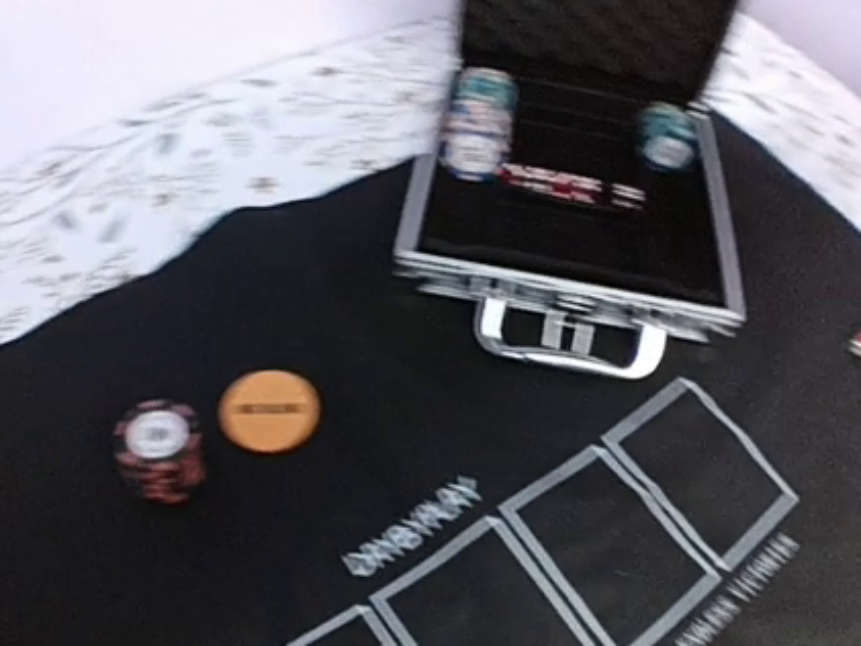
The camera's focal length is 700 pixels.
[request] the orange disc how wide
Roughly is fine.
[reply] To fit around the orange disc, the fingers should spread 54 mm.
